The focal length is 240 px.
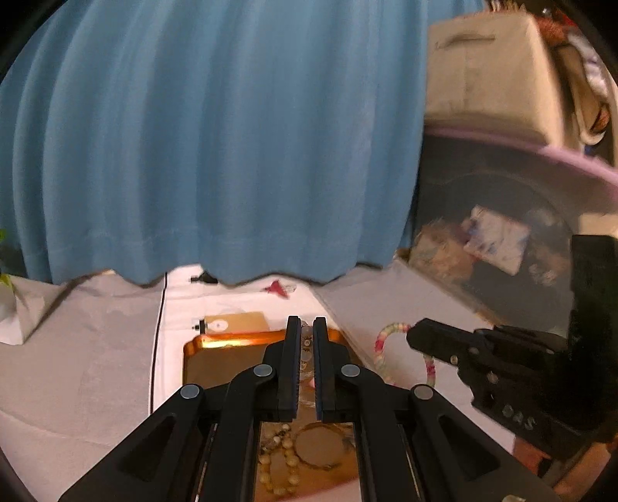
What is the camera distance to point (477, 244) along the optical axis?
46.7 cm

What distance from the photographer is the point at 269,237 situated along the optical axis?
47.7 centimetres

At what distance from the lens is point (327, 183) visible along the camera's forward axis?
0.443m

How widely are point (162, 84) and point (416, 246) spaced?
779mm

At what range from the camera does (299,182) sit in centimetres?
44.4

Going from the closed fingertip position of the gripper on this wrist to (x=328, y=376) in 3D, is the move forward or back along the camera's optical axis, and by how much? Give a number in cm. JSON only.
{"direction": "back", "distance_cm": 5.2}

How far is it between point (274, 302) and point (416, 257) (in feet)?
1.546

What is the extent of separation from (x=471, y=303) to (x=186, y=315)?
2.134 feet

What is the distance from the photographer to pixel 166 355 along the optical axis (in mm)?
294

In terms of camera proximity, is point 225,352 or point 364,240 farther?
point 364,240

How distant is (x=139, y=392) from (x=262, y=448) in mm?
179

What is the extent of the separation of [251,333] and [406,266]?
539mm

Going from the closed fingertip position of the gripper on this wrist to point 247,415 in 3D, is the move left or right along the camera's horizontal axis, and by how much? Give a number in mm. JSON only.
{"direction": "left", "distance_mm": 17}

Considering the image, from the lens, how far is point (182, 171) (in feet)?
1.329

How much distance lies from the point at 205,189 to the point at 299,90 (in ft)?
0.874

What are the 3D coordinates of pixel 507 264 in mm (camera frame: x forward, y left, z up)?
(392, -448, -5)

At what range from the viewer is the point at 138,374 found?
0.246 meters

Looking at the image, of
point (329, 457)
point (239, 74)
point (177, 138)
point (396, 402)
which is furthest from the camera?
point (177, 138)

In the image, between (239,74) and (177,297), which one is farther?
(177,297)

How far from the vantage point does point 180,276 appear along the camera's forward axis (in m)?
0.493

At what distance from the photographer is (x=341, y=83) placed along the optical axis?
0.359 meters

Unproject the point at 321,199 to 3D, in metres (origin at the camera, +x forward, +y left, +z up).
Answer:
(0.456, -0.027, 0.122)

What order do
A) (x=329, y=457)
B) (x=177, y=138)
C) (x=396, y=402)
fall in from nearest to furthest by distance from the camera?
(x=396, y=402)
(x=329, y=457)
(x=177, y=138)

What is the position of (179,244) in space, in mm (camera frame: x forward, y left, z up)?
(465, 280, 38)

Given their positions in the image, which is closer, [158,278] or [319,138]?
[319,138]

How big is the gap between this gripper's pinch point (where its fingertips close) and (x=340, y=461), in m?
0.195

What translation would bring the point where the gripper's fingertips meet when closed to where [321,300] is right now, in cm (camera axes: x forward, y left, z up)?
(36.7, -3.0, -4.7)
